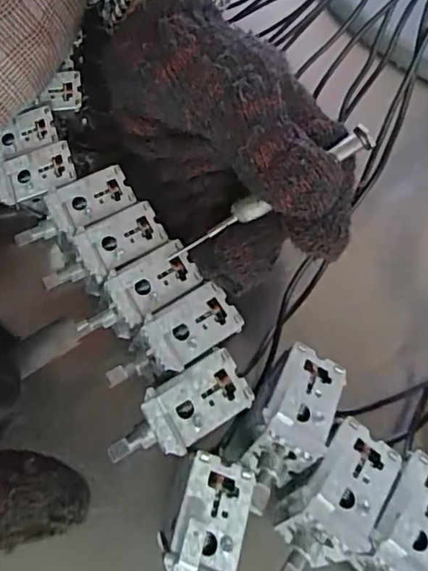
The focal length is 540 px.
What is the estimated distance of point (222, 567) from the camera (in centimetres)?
20.9

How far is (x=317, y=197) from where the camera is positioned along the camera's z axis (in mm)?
209

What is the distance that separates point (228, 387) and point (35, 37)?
0.553 ft

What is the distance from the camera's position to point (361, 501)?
0.216 metres

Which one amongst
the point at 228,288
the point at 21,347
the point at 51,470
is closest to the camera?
the point at 51,470

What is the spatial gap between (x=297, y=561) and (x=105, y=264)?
0.120 m

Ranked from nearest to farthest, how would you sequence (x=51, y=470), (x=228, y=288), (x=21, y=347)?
(x=51, y=470), (x=21, y=347), (x=228, y=288)

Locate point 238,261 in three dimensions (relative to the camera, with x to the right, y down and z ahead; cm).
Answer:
(0.8, -1.2, 22.2)

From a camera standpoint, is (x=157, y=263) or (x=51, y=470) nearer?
(x=51, y=470)

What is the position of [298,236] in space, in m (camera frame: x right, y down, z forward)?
(0.031, -0.021, 0.221)

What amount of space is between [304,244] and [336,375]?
5.0 cm

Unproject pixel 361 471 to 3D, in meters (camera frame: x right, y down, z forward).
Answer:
(0.047, 0.058, 0.221)

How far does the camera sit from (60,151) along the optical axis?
0.802ft

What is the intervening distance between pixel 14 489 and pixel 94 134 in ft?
0.618

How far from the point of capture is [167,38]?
0.707 ft

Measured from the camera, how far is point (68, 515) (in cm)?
19.0

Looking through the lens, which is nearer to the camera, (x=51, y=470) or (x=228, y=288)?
(x=51, y=470)

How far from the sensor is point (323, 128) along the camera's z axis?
9.06 inches

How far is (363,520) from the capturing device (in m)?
0.214

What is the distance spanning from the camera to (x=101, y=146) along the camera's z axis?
0.300m

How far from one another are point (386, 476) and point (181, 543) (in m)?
0.073

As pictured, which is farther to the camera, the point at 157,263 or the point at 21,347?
the point at 157,263

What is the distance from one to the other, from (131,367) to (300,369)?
0.065m
